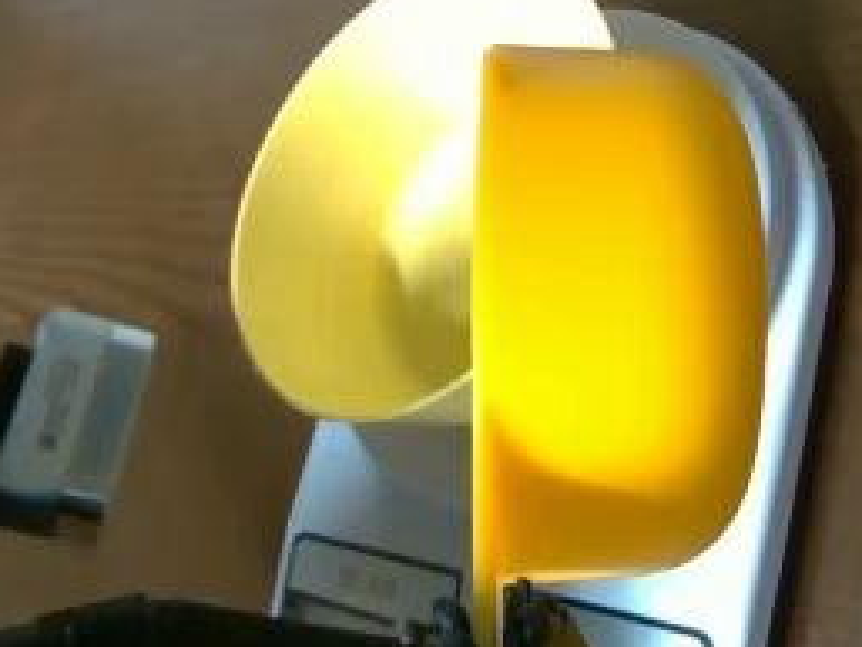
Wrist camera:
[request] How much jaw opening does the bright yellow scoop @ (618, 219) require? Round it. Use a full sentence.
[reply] In reality, the bright yellow scoop @ (618, 219) is 3cm wide.
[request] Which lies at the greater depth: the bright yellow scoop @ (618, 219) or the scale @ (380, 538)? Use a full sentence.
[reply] Seen from the camera, of the bright yellow scoop @ (618, 219) and the scale @ (380, 538) the further one is the scale.
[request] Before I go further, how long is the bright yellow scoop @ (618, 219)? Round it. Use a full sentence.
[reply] The span of the bright yellow scoop @ (618, 219) along its longest direction is 5cm.
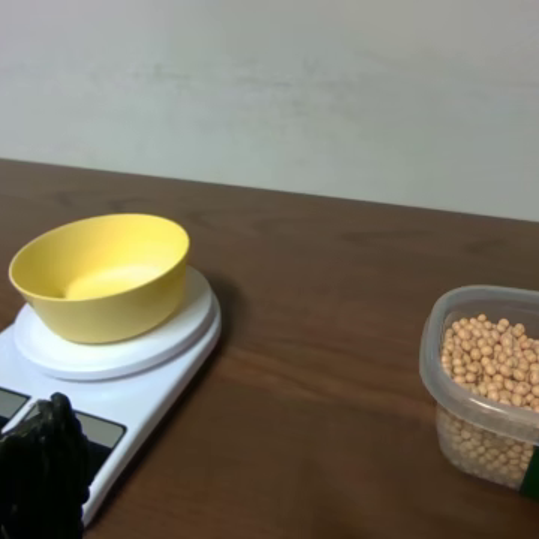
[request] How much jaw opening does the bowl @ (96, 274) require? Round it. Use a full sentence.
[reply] In reality, the bowl @ (96, 274) is 11cm wide.
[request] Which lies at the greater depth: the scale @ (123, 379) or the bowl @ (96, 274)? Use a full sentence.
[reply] Seen from the camera, of the scale @ (123, 379) and the bowl @ (96, 274) the further one is the bowl.
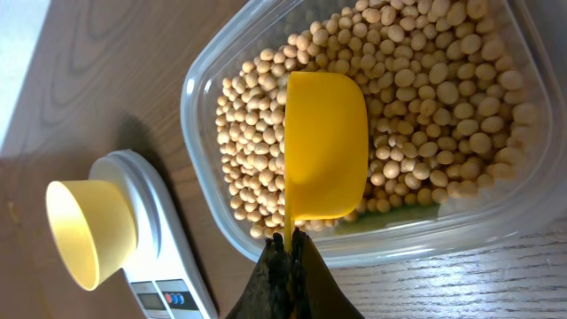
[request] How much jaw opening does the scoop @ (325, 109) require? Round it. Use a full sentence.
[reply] In reality, the scoop @ (325, 109) is 3cm wide.
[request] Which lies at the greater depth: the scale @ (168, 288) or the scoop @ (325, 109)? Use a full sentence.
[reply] Seen from the camera, of the scale @ (168, 288) and the scoop @ (325, 109) the further one is the scale.
